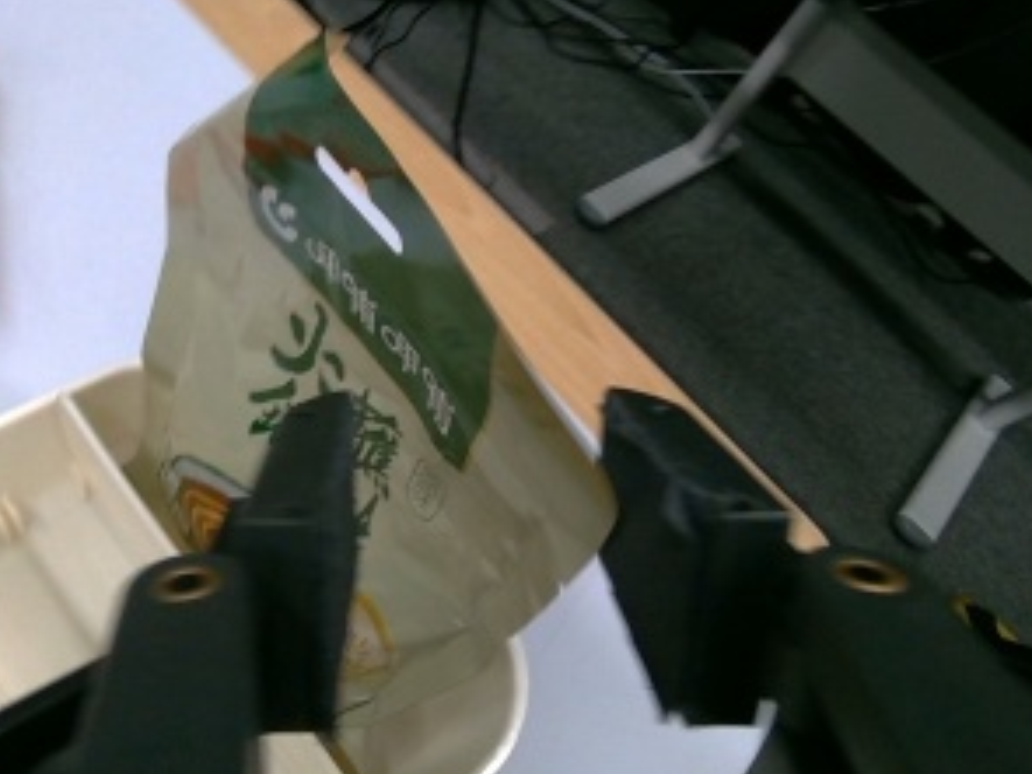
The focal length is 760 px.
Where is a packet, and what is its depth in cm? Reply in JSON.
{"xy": [316, 302], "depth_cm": 14.3}
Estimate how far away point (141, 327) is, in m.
0.284
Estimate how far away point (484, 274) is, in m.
0.373
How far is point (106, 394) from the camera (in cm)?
21.7
